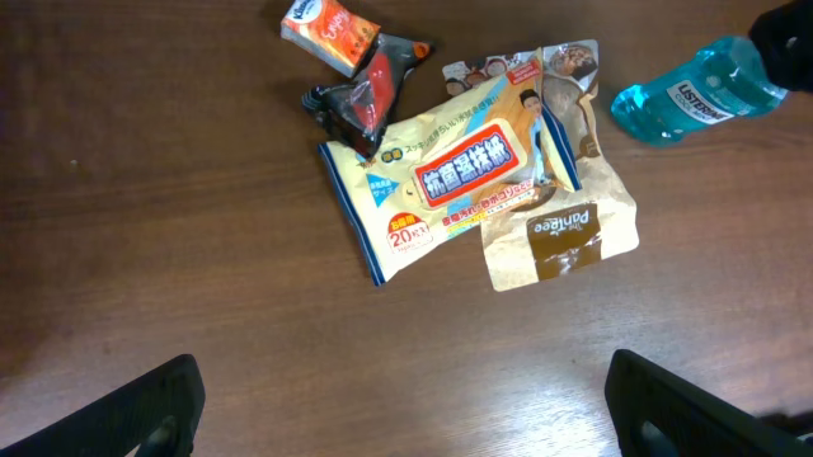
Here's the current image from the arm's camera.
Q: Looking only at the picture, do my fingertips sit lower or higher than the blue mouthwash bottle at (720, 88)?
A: The fingertips are lower in the picture.
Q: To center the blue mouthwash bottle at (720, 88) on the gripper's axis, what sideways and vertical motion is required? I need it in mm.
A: It's 269 mm to the right and 27 mm up in the gripper's frame.
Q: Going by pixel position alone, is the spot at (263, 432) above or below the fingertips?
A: In the picture, the spot at (263, 432) is below the fingertips.
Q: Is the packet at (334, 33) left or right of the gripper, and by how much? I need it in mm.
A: Just about 63 mm to the left.
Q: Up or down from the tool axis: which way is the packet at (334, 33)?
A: To aim directly at the packet at (334, 33), the end effector must shift, in its own frame, up.
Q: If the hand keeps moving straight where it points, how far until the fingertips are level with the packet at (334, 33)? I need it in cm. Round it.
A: About 33 cm, forward only.
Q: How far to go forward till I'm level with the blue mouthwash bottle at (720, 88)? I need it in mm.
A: Estimated 297 mm.
